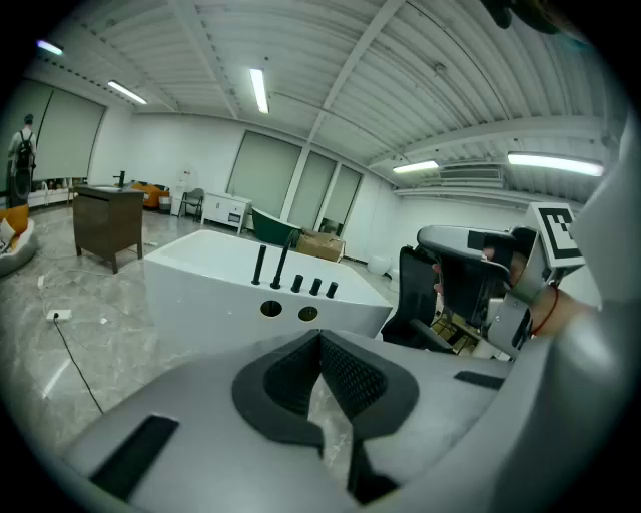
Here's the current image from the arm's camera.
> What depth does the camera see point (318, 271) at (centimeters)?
120.4 centimeters
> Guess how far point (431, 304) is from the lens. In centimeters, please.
96.2 centimeters
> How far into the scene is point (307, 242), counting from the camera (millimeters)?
2817 millimeters
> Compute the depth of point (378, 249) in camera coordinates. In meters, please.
4.854 meters
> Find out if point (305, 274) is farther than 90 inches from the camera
no
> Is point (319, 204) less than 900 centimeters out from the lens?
yes
